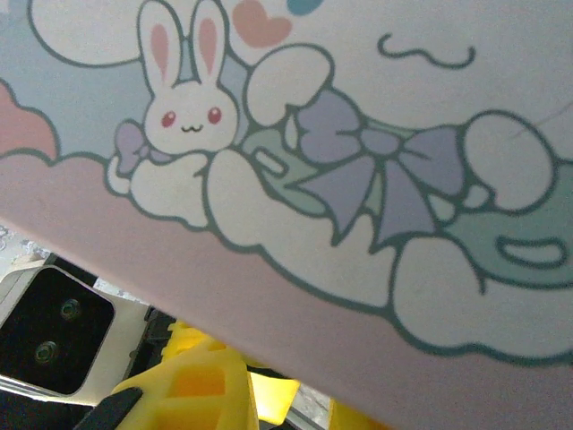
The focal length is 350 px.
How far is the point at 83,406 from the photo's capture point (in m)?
0.195

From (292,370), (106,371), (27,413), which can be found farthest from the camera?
(27,413)

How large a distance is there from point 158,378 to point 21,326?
0.098 meters

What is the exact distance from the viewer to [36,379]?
0.131 meters

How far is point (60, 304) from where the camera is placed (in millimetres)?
142

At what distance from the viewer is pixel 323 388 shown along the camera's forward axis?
2.05 inches

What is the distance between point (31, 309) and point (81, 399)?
47 mm

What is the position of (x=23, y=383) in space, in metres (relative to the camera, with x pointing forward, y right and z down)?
(0.129, -0.098, 0.063)

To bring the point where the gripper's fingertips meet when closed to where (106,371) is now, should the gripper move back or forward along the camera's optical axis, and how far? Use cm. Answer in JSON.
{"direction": "forward", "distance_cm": 6.5}

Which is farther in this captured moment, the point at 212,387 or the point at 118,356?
the point at 118,356

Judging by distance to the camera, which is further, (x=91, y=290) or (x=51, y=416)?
(x=51, y=416)

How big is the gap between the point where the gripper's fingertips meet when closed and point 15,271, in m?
0.127

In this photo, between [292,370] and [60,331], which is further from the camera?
[60,331]

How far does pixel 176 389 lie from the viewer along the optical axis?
0.064m

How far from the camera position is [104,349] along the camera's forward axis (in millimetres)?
158

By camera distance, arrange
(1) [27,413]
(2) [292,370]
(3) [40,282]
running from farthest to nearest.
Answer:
(1) [27,413] → (3) [40,282] → (2) [292,370]

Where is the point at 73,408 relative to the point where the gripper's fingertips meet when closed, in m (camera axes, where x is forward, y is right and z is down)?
(0.101, -0.121, 0.073)

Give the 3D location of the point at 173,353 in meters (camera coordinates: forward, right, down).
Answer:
(0.148, -0.049, 0.059)

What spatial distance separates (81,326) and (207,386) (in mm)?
110

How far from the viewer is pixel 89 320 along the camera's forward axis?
5.99 inches

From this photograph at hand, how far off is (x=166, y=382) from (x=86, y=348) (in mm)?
108

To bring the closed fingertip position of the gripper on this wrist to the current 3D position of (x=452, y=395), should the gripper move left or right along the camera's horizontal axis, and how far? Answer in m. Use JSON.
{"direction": "right", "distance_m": 0.023}

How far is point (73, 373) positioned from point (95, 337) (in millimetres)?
16

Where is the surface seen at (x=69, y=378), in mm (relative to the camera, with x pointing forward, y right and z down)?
(140, -89, 66)

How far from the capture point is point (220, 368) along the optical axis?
2.80 inches

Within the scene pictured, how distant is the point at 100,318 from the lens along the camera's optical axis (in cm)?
15.7

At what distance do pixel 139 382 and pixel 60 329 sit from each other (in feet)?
0.326
